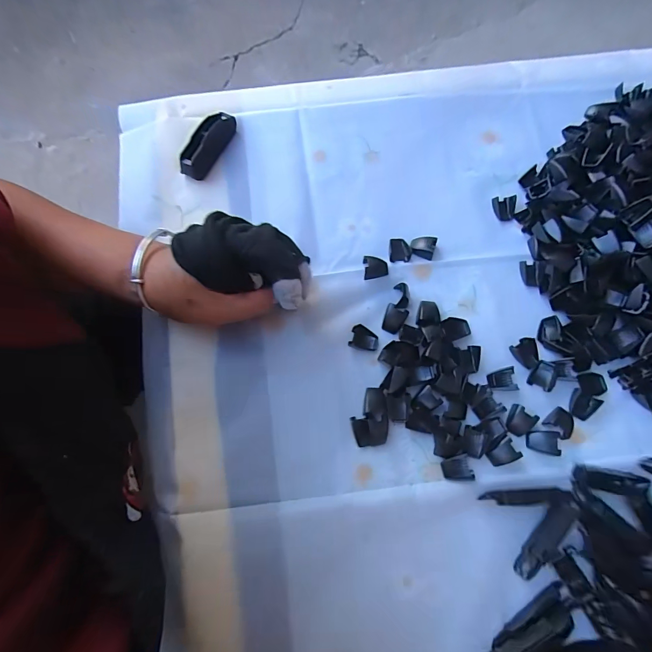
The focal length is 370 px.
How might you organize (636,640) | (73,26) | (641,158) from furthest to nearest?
(73,26)
(641,158)
(636,640)

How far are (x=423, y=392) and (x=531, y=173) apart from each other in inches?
9.57

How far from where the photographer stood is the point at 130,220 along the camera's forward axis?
347mm

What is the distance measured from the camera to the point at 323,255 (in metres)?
0.333

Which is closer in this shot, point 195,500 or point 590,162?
point 195,500

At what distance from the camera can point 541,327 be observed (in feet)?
1.032

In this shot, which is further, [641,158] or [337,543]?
[641,158]

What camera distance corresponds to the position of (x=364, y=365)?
0.994 ft

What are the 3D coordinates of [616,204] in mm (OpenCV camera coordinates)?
(245, -102, 308)

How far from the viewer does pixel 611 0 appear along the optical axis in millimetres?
1019

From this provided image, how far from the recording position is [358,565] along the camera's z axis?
0.263 metres

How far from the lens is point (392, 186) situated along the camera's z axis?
36.0 centimetres

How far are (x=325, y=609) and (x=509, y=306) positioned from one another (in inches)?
10.91

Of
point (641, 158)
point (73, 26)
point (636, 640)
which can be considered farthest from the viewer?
point (73, 26)

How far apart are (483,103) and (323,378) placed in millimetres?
330

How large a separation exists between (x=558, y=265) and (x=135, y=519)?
38.5cm

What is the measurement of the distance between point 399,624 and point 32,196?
0.444 metres

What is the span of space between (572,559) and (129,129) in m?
0.534

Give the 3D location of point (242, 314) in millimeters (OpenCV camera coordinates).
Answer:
(-63, -9, 275)

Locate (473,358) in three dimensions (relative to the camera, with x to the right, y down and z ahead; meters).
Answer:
(0.123, 0.027, 0.305)

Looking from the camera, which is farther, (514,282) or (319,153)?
(319,153)

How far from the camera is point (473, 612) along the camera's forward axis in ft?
0.844

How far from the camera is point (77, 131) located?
88.9 cm
